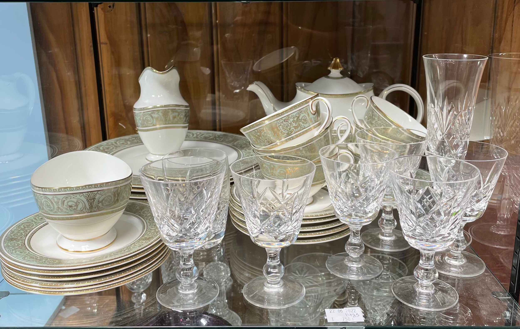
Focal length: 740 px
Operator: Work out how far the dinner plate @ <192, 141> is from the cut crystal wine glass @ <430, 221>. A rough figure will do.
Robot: 434 mm
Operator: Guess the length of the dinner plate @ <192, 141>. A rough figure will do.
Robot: 230 mm
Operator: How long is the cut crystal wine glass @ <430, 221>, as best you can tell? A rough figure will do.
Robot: 156 mm
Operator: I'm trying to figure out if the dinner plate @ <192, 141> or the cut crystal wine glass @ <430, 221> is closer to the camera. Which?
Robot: The cut crystal wine glass
